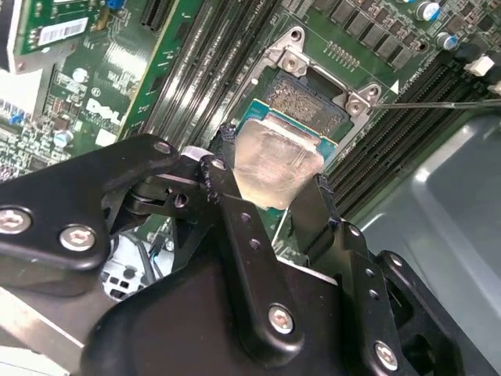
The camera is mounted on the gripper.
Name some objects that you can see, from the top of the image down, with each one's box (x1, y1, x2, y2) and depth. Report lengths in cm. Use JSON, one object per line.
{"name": "green motherboard", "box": [0, 0, 501, 181], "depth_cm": 17.3}
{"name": "blue capacitor", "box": [436, 32, 459, 51], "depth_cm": 15.7}
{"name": "black RAM slot", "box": [330, 52, 488, 219], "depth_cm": 20.0}
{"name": "white plastic connector", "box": [464, 56, 495, 77], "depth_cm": 15.4}
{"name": "white plastic connector", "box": [488, 81, 501, 96], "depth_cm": 16.3}
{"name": "blue capacitor", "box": [53, 131, 74, 149], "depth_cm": 19.2}

